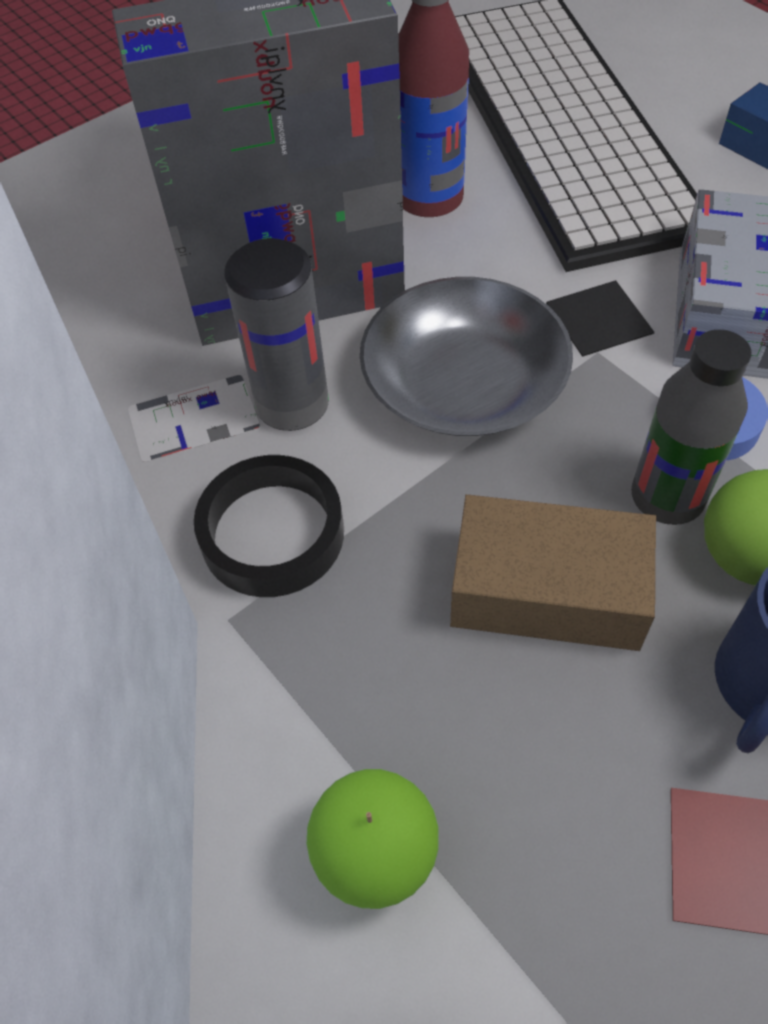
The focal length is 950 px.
Prompt: How far is the card at column 192, row 418 from pixel column 490, row 566?
A: 46.1 cm B: 25.8 cm
Response: B

Prompt: How far is pixel column 291, row 296 from the keyboard at column 573, row 137?
A: 38.2 cm B: 19.2 cm
Response: A

Prompt: How far is the bowl at column 466, row 356 from pixel column 667, row 21?
A: 104.0 cm B: 49.0 cm
Response: B

Prompt: How far is the box at column 273, row 140 from pixel column 254, row 119?
Response: 1.9 cm

Prompt: How far is pixel column 692, row 918 from pixel column 207, row 320?
A: 50.1 cm B: 99.3 cm C: 196.7 cm
Response: A

Prompt: Roughly how much farther back than the bowl at column 466, row 356 is the keyboard at column 573, row 137?
A: 11.7 cm B: 3.9 cm C: 20.1 cm D: 6.8 cm
Response: A

Prompt: The card at column 192, row 418 — depth?
A: 229.9 cm B: 125.5 cm C: 68.5 cm D: 421.4 cm
Response: C

